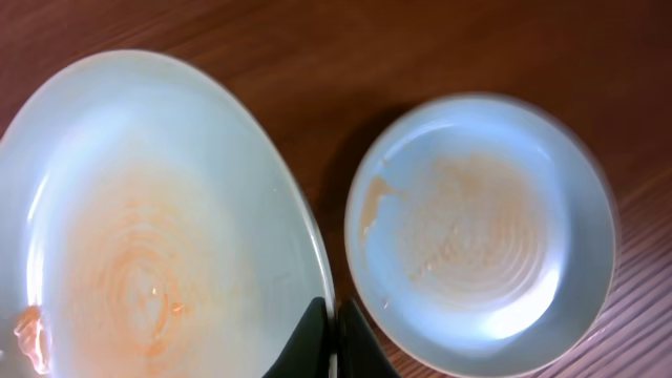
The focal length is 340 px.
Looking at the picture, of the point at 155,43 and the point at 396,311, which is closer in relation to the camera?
the point at 396,311

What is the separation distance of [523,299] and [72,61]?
0.360m

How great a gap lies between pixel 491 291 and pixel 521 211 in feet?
0.199

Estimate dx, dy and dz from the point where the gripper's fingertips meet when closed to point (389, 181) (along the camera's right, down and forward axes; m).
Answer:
(0.039, -0.039, 0.142)

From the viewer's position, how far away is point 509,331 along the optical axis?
23.0 cm

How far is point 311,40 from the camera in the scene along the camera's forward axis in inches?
10.02

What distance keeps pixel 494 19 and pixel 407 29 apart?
2.78 inches

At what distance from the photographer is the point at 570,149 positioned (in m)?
0.241

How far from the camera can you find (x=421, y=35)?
0.261 m

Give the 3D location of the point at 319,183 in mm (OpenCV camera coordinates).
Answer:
(-9, -3, 239)

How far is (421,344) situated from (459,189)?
10.7 centimetres

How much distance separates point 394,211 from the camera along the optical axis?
236 mm

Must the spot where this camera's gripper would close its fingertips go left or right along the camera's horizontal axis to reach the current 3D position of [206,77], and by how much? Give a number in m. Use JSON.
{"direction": "left", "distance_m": 0.091}

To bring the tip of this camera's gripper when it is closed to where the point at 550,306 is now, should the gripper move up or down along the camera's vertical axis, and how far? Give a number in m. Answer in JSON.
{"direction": "down", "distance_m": 0.047}

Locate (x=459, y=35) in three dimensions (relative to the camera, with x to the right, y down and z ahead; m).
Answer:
(0.098, -0.118, 0.262)

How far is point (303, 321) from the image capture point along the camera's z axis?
0.076 m

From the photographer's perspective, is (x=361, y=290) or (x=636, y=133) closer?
(x=361, y=290)

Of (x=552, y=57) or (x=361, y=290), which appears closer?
(x=361, y=290)

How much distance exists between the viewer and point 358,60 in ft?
0.835

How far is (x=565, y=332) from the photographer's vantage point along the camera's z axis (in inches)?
9.00

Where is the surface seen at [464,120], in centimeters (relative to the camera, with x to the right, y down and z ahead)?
(9.4, -4.8, 24.3)

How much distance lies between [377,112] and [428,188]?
0.066m

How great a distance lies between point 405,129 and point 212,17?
166mm

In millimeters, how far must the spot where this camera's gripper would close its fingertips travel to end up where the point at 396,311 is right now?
145

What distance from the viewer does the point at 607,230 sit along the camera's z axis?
0.235 meters
